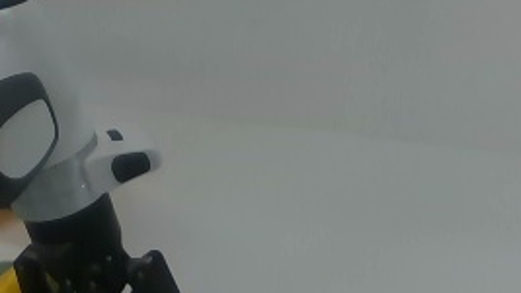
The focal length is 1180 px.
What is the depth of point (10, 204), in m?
0.953
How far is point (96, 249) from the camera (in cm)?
97.5
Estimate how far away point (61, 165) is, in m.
0.926
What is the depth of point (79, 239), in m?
0.965
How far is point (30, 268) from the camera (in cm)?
104.2
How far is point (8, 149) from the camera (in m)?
0.839
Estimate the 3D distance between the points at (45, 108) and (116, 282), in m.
0.192
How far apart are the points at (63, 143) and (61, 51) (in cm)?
7.1
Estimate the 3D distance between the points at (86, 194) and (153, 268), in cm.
8.9
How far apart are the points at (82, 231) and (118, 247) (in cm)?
4.3
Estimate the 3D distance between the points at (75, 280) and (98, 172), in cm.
11.9
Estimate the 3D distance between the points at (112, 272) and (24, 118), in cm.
19.6
